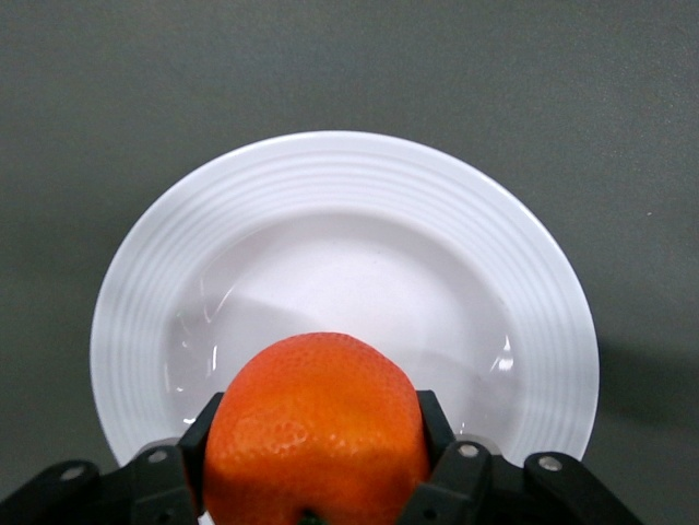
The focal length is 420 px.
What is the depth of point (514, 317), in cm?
18.3
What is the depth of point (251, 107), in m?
0.192
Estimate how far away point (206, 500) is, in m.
0.111
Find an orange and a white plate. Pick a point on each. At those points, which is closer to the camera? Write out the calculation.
Orange: at (317, 432), depth ~ 10.7 cm
White plate: at (375, 237), depth ~ 18.7 cm
Comparison: 10.7 < 18.7
Answer: orange
